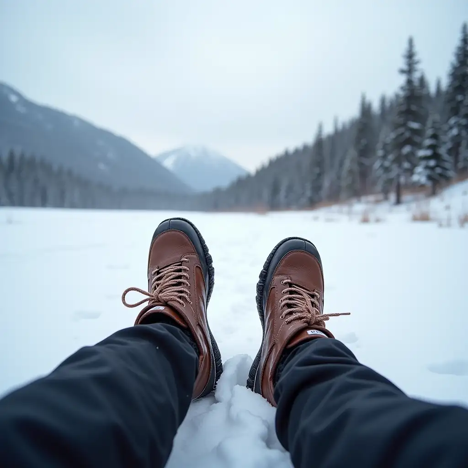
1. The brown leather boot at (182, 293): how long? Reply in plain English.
About 256 millimeters, I think.
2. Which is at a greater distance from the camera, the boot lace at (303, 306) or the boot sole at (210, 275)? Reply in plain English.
That would be the boot sole.
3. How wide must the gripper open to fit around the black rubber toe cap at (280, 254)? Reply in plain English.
Maybe 102 millimeters.
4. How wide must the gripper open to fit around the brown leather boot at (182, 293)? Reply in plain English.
Just about 130 millimeters.
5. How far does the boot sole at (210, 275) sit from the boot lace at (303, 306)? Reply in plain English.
approx 167 millimeters
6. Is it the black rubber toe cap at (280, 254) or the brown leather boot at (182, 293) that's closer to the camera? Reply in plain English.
The brown leather boot is the nearer one.
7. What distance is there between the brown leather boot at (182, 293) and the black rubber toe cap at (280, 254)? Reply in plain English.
Somewhere around 166 millimeters.
